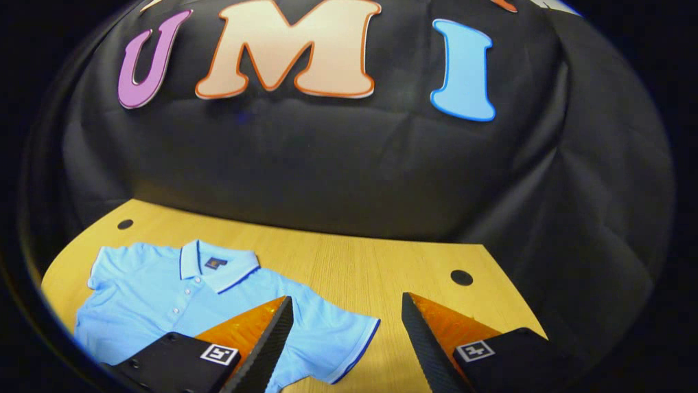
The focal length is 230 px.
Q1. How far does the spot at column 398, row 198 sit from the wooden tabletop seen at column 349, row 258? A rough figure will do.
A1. 185 mm.

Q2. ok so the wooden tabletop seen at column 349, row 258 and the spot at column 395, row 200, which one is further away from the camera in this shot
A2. The spot at column 395, row 200.

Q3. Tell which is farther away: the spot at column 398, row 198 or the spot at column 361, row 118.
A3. The spot at column 398, row 198.

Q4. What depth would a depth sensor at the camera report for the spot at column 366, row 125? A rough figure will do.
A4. 402 mm.

